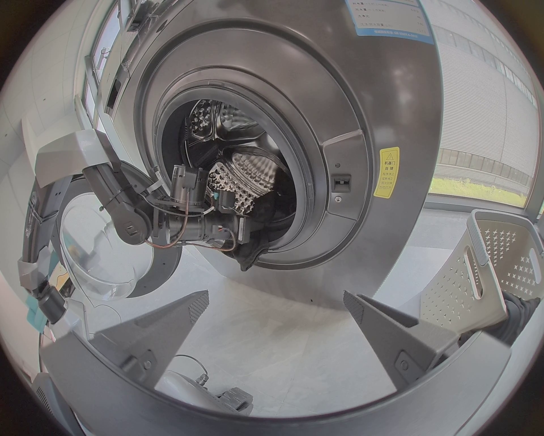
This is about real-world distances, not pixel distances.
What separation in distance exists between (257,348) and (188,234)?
45.8 centimetres

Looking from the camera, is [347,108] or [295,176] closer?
[347,108]

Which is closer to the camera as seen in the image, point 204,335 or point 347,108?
point 347,108

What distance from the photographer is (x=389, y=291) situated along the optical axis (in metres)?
0.408

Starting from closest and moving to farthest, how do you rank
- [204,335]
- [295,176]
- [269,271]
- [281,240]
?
1. [295,176]
2. [281,240]
3. [269,271]
4. [204,335]

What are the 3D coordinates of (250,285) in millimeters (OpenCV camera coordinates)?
(-92, 282, 573)

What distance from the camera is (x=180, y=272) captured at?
74.6cm

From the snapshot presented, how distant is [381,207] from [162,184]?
1.416 feet

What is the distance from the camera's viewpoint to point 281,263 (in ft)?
1.082

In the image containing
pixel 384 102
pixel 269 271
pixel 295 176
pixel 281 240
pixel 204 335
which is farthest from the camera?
pixel 204 335

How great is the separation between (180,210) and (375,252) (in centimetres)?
30.4

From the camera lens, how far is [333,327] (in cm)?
38.9

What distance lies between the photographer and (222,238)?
0.836ft

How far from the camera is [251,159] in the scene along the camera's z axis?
52.3 centimetres

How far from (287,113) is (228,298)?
663mm

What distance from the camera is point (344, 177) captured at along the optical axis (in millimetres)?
145

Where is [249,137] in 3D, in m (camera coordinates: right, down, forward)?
(-0.076, -0.266, 0.448)

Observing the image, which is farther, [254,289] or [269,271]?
[254,289]

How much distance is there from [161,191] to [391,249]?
487 millimetres

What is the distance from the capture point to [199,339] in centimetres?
44.5

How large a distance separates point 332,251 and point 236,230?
17.2 cm

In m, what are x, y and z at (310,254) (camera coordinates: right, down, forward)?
(0.069, 0.066, 0.258)

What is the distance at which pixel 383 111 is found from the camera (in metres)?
0.086
